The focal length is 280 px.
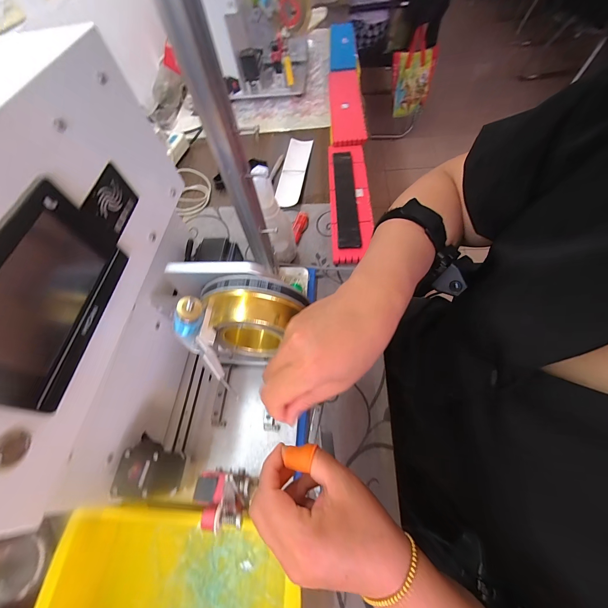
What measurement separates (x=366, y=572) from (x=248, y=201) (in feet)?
1.188

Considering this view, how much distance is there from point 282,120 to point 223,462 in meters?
0.805

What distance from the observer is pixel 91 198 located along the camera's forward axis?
8.85 inches

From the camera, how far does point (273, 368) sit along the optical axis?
0.227m

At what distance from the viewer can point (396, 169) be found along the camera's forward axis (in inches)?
62.10

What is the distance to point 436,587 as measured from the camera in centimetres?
21.6

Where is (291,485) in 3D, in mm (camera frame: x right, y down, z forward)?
(-12, 166, 257)

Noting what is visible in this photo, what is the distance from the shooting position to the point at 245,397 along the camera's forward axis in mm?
395

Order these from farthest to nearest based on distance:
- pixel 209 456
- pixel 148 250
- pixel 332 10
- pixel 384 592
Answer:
1. pixel 332 10
2. pixel 209 456
3. pixel 148 250
4. pixel 384 592

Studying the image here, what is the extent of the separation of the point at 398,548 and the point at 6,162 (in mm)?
373

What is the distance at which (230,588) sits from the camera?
1.014ft

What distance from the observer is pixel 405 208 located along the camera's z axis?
0.304 m

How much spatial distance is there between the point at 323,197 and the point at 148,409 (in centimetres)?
49.2

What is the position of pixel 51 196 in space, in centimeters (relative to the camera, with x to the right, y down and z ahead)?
(-17.2, -7.3, 19.2)

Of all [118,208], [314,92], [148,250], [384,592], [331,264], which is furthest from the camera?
[314,92]

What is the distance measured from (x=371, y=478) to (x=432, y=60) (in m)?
1.861

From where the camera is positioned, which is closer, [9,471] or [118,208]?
[9,471]

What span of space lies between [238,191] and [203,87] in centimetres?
10.3

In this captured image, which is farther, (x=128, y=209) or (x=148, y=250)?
(x=148, y=250)

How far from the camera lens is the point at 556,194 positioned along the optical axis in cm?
22.0

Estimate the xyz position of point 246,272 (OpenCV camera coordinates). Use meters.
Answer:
(-0.054, -0.029, 0.264)

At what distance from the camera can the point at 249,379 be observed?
0.402 m
